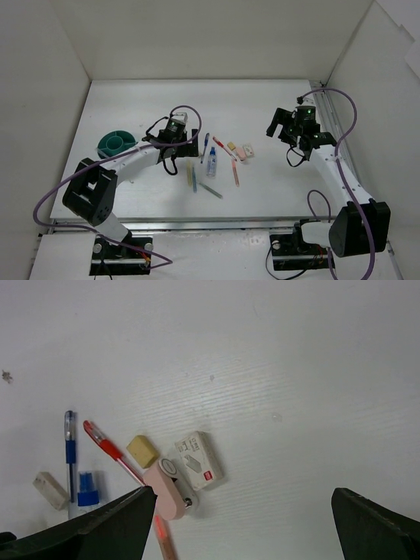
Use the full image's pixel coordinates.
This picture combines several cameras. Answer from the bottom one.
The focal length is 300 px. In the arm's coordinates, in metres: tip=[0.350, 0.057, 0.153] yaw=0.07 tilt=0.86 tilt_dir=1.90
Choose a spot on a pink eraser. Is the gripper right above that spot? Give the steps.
Pink eraser: pixel (171, 491)
Going straight down, the gripper lands at: (290, 467)
Offset right in the image ≈ -0.114 m
Offset up in the image ≈ -0.022 m
Image right, in the arm's axes = (cos(yaw), sin(yaw)) = (cos(0.07), sin(0.07)) = (0.998, 0.070)
Image up, in the arm's axes = (-sin(yaw), cos(yaw)) = (-0.070, 0.998)
Move = offset right · image right + offset up · image up = -0.114 · (0.998, 0.070) + (-0.022) · (-0.070, 0.998) = (-0.112, -0.030) m
Target = tip + move = (0.350, 0.057) + (-0.112, -0.030) = (0.238, 0.027) m
Length of the move = √((-0.112)² + (-0.030)²) = 0.116 m
Lined up (within 0.02 m)? 0.116 ≥ 0.02, so no
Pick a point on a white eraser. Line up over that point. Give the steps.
White eraser: pixel (197, 461)
Going straight down, the gripper lands at: (290, 467)
Offset right in the image ≈ -0.092 m
Offset up in the image ≈ 0.007 m
Image right, in the arm's axes = (cos(yaw), sin(yaw)) = (cos(0.07), sin(0.07)) = (0.998, 0.070)
Image up, in the arm's axes = (-sin(yaw), cos(yaw)) = (-0.070, 0.998)
Move = offset right · image right + offset up · image up = -0.092 · (0.998, 0.070) + 0.007 · (-0.070, 0.998) = (-0.092, 0.001) m
Target = tip + move = (0.350, 0.057) + (-0.092, 0.001) = (0.258, 0.058) m
Length of the move = √((-0.092)² + 0.001²) = 0.092 m
Lined up before the move (within 0.02 m)? 0.092 ≥ 0.02, so no
